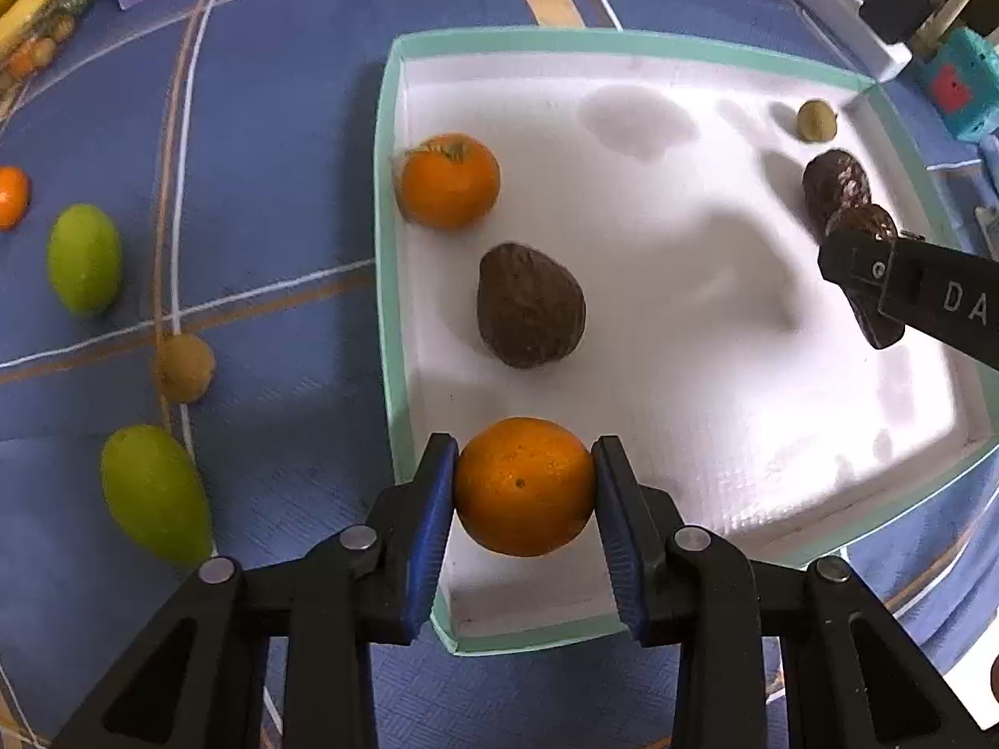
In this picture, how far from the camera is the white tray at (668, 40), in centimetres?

approximately 19.8 centimetres

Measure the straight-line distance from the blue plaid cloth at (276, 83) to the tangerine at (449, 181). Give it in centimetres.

approximately 12.9 centimetres

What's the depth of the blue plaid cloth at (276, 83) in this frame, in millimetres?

approximately 198 millimetres

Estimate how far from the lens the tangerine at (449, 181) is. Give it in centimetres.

approximately 15.6 centimetres

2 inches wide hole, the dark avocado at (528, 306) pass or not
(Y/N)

Y

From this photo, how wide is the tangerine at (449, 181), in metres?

approximately 0.037 metres

